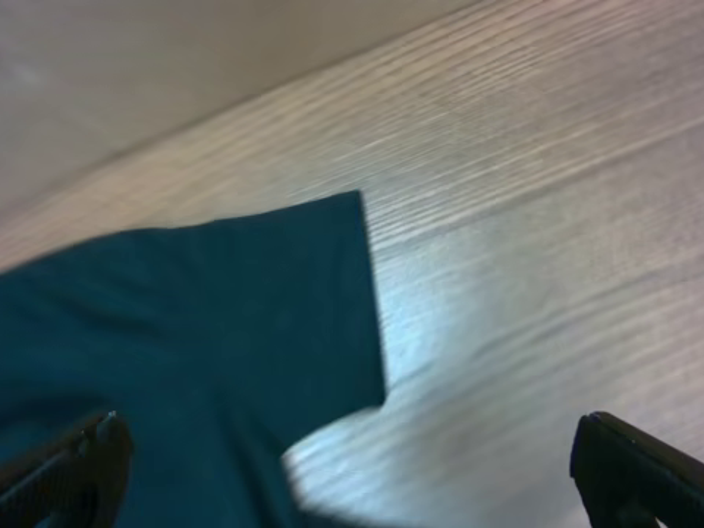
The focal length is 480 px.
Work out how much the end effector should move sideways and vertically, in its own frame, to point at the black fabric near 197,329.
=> Left by 118 mm; down by 125 mm
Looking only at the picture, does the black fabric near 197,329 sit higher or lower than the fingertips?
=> Higher
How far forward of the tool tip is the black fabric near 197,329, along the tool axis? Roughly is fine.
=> 234 mm
